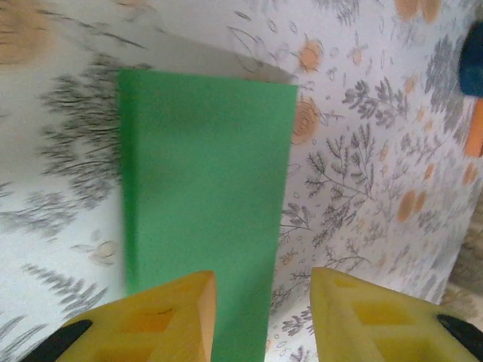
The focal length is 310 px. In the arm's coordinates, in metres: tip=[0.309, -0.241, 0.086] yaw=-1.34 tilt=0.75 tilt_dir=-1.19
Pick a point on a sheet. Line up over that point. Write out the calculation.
Sheet: pixel (203, 202)
Where the gripper would land: (172, 218)
Gap right in the picture ≈ 0.016 m
Gap up in the picture ≈ 0.001 m
Picture right, in the arm's axes = (cos(yaw), sin(yaw)) = (cos(-1.34), sin(-1.34)) = (0.229, -0.973)
Picture up, in the arm's axes = (-sin(yaw), cos(yaw)) = (0.973, 0.229)
Move = gap right · picture right + gap up · picture up = 0.016 · (0.229, -0.973) + 0.001 · (0.973, 0.229) = (0.005, -0.015) m
Target = tip + move = (0.309, -0.241) + (0.005, -0.015) = (0.314, -0.256) m
Distance to move = √(0.005² + (-0.015)²) = 0.016 m
Lined up before moving (within 0.02 m)? 0.016 < 0.02, so yes
